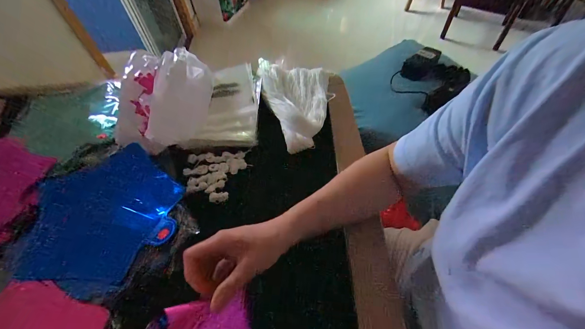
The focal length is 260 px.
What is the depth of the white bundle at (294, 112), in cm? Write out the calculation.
Opposite edges: (294, 67), (294, 153)
Actual size: about 18.0 cm
Size in pixels = 153 - 67 = 86 px
Depth = focal length * actual size / size in pixels = 260 * 18.0 / 86 = 54.4 cm
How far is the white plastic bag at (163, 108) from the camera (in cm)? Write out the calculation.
Opposite edges: (153, 55), (153, 154)
Actual size: about 19.3 cm
Size in pixels = 154 - 55 = 99 px
Depth = focal length * actual size / size in pixels = 260 * 19.3 / 99 = 50.7 cm
